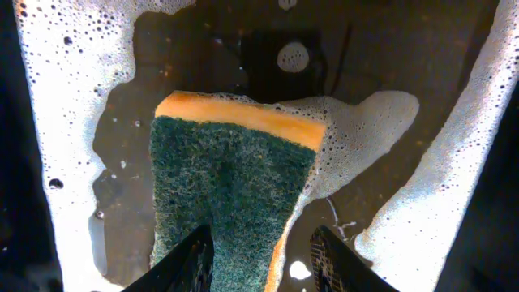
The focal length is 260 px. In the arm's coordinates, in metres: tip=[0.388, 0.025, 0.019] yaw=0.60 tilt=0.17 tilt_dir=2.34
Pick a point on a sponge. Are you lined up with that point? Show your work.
Sponge: pixel (231, 186)
Where the gripper would land: (258, 239)
Gap right in the picture ≈ -0.010 m
Gap up in the picture ≈ 0.021 m
Picture right, in the arm's axes = (cos(yaw), sin(yaw)) = (cos(0.60), sin(0.60)) = (0.825, 0.565)
Picture up, in the arm's axes = (-sin(yaw), cos(yaw)) = (-0.565, 0.825)
Move = gap right × picture right + gap up × picture up = -0.010 × (0.825, 0.565) + 0.021 × (-0.565, 0.825) = (-0.020, 0.012) m
New position = tip + move = (0.388, 0.025) + (-0.020, 0.012) = (0.368, 0.037) m
Length of the move = √((-0.020)² + 0.012²) = 0.023 m
Lined up (within 0.02 m)? 0.023 ≥ 0.02, so no
